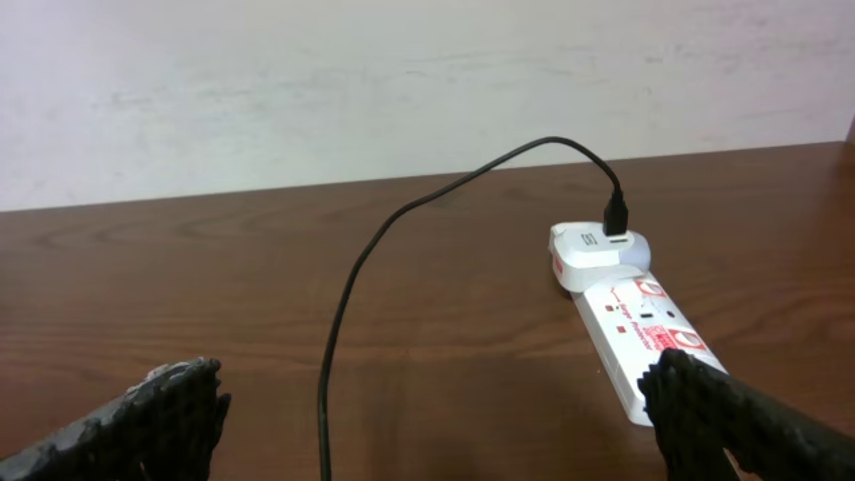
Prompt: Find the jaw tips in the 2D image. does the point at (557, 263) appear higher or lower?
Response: In the 2D image, the point at (557, 263) appears higher than the jaw tips.

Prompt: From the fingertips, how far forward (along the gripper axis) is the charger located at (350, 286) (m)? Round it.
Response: It's 0.28 meters.

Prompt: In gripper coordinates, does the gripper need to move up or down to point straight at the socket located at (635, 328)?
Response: In the gripper's frame, pointing straight at the socket located at (635, 328) requires the gripper to move down.

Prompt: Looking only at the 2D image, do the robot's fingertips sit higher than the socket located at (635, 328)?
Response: No.

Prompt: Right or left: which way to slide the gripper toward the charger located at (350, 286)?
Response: Looks like left.

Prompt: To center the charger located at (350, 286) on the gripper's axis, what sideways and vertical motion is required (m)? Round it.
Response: The gripper should go 0.07 meters left and 0.14 meters down.

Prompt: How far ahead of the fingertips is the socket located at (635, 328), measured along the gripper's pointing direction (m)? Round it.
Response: About 0.17 meters, forward only.

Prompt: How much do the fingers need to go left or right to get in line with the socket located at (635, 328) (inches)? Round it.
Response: It comes to 6 inches right.

